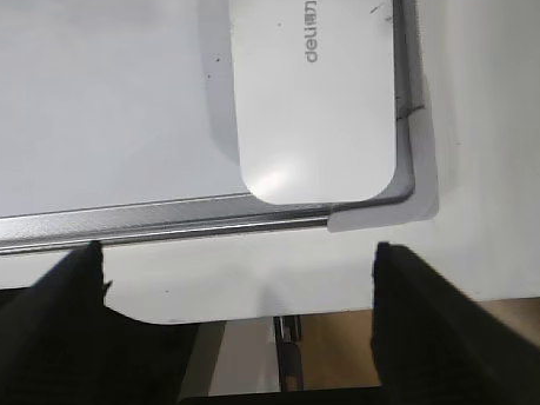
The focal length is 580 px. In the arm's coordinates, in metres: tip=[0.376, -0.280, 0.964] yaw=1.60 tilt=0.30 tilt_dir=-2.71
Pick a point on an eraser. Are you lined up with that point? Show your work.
Eraser: pixel (314, 57)
Going straight down, the gripper lands at: (261, 184)
Error right in the image ≈ 0.019 m
Error up in the image ≈ 0.049 m
Image right, in the arm's axes = (cos(yaw), sin(yaw)) = (cos(1.60), sin(1.60)) = (-0.029, 1.000)
Image up, in the arm's axes = (-sin(yaw), cos(yaw)) = (-1.000, -0.029)
Move = error right × image right + error up × image up = 0.019 × (-0.029, 1.000) + 0.049 × (-1.000, -0.029) = (-0.050, 0.018) m
Goal = tip + move = (0.376, -0.280) + (-0.050, 0.018) = (0.326, -0.262) m
Length of the move = √((-0.050)² + 0.018²) = 0.053 m
Lined up (within 0.02 m)? 0.053 ≥ 0.02, so no
